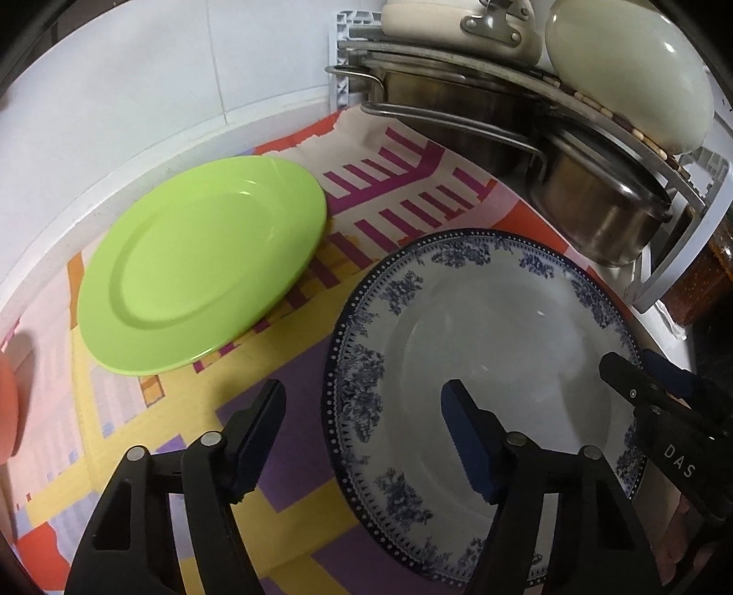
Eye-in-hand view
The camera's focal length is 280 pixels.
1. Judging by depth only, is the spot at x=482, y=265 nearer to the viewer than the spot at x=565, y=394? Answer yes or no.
no
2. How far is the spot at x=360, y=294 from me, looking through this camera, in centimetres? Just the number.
14.4
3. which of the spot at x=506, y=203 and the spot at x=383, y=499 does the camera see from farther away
spot at x=506, y=203
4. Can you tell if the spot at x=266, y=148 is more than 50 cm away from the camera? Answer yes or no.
no
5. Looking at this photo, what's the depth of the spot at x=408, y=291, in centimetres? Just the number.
15.1
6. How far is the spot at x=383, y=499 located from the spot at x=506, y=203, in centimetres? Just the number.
23.7
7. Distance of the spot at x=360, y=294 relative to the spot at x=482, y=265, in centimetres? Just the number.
8.2
